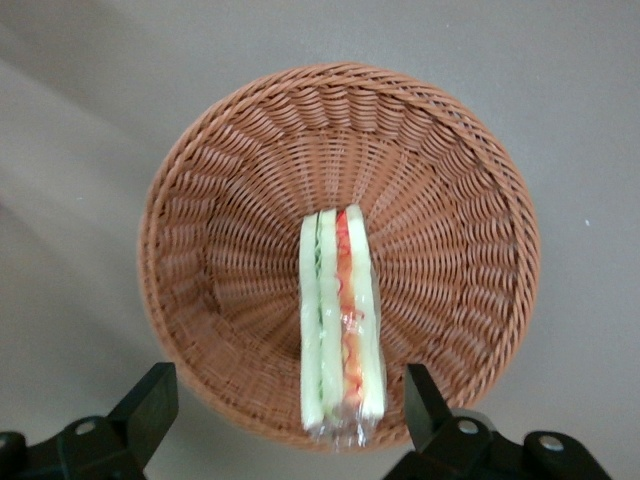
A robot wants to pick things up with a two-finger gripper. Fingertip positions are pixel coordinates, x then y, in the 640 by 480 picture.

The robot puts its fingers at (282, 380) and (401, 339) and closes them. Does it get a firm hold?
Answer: Yes

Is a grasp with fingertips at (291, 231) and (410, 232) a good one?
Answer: No

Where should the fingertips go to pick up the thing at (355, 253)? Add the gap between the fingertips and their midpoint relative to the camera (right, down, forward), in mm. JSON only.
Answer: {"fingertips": [[276, 350], [412, 360]], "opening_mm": 87, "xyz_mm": [14, 71, 250]}

